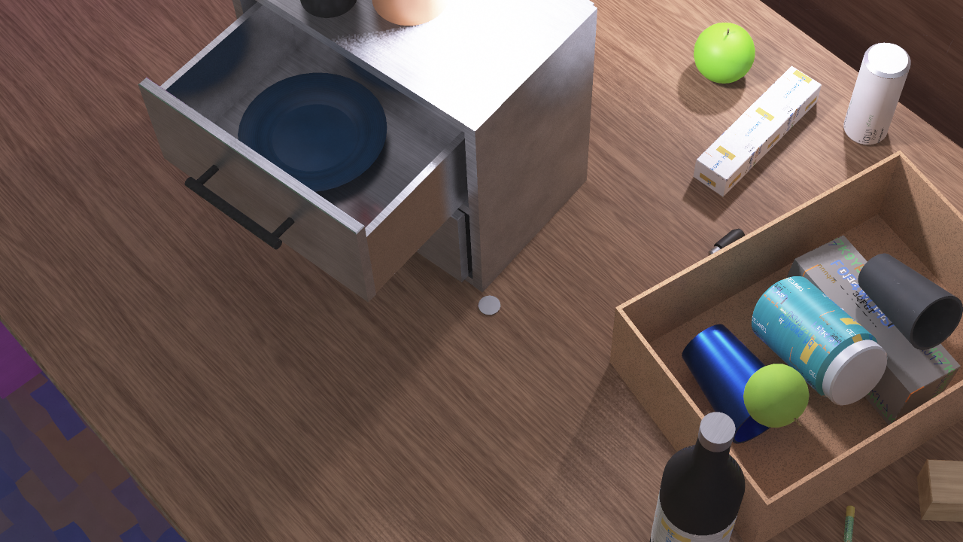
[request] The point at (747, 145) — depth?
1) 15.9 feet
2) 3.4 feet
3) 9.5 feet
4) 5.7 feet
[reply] 4
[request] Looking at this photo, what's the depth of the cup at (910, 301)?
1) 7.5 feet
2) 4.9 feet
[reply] 2
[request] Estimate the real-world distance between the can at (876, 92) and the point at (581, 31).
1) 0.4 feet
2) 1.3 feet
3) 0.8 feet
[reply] 2
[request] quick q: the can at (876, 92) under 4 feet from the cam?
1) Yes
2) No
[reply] 2
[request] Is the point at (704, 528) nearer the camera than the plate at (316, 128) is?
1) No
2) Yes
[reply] 2
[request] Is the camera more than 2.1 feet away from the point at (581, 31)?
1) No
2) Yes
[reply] 2
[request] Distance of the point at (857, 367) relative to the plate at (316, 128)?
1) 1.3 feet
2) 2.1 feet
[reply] 2
